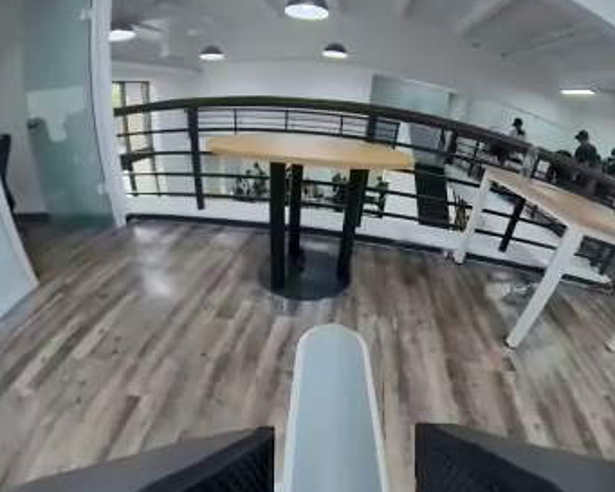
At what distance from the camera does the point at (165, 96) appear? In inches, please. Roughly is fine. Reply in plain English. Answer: From the viewpoint of this photo, the point at (165, 96) is 272 in away.
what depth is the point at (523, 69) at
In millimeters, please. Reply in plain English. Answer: Along the camera's viewing axis, the point at (523, 69) is 4916 mm out.
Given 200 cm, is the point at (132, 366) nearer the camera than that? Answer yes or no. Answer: Yes.
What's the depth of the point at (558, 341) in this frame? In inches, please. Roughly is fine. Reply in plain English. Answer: The point at (558, 341) sits 45 in from the camera.
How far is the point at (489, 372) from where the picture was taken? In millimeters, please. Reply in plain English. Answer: In this image, the depth of the point at (489, 372) is roughly 981 mm.
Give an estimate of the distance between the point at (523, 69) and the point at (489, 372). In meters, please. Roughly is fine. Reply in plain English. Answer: Measured point to point, the point at (523, 69) and the point at (489, 372) are 7.60 m apart.
